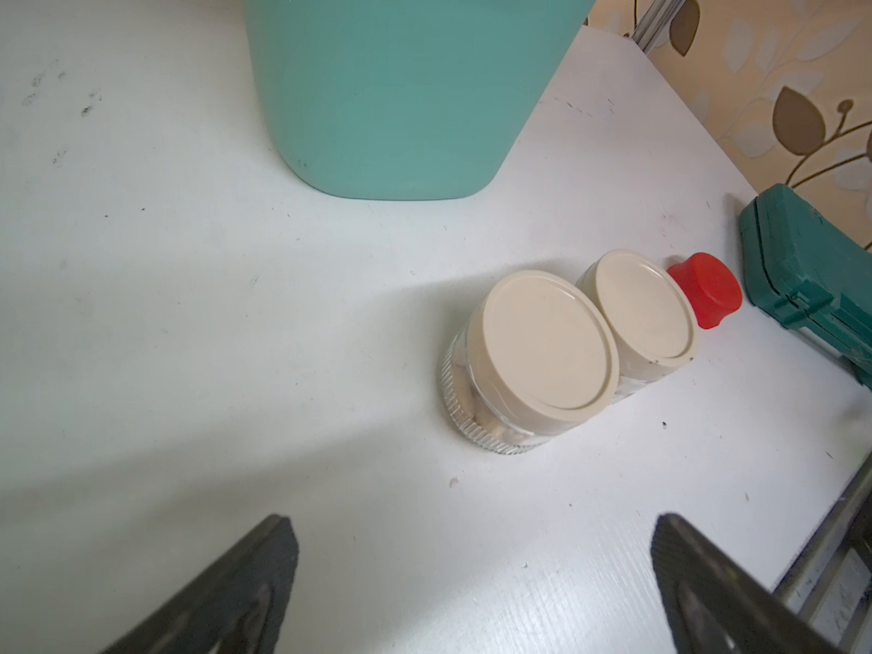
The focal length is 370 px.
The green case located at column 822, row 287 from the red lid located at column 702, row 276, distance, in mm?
Around 149 millimeters, point to point.
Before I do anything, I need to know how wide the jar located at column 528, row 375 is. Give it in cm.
Probably around 7 centimeters.
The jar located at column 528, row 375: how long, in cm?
Looks like 10 centimeters.
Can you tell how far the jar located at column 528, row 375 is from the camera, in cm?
About 17 centimeters.
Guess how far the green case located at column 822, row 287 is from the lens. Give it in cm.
Looks like 38 centimeters.
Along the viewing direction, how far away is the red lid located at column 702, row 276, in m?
0.35 meters from the camera.
